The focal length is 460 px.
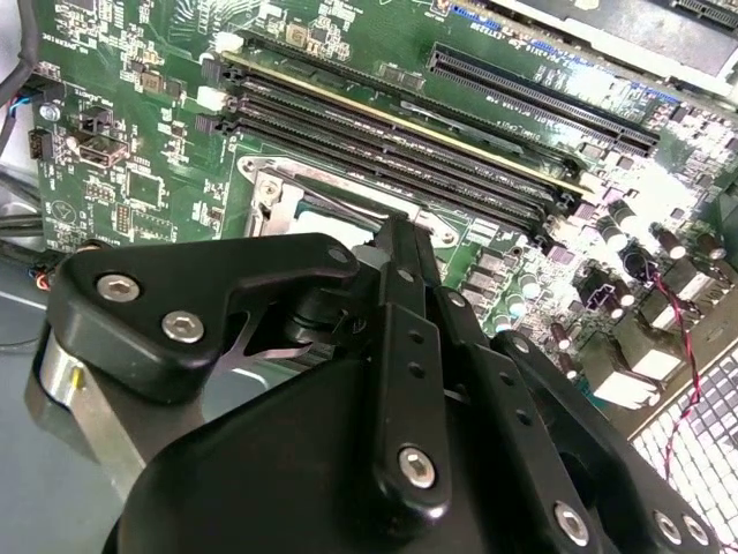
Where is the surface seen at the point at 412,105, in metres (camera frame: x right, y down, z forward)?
(0.016, -0.061, 0.165)

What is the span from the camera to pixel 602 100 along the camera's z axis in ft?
0.55

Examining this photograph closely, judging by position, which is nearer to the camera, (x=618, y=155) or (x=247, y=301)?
(x=247, y=301)

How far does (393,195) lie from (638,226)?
106mm

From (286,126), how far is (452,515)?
0.16 meters

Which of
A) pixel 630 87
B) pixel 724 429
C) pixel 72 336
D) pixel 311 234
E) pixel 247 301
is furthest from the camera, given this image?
pixel 724 429

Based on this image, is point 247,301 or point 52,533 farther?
point 52,533

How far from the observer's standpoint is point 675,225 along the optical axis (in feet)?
0.64

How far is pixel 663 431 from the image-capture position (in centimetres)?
20.1

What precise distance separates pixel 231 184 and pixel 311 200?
3.8 cm

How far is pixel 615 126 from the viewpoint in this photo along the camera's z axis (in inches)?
6.48

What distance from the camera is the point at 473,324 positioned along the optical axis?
0.12 m

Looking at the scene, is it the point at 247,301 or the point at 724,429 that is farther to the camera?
the point at 724,429

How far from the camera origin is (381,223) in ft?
0.67

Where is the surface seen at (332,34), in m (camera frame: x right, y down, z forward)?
(-0.013, -0.088, 0.167)

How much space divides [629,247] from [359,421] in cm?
17.6

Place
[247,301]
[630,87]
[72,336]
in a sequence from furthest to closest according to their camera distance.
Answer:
[630,87], [247,301], [72,336]

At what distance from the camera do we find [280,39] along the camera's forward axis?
17.0 centimetres

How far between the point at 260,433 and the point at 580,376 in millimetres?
224

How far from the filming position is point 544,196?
190mm

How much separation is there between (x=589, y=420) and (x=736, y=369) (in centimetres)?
12.6

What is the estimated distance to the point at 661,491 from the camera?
85mm

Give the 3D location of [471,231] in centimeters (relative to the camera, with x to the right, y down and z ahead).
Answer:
(4.7, -1.9, 20.5)
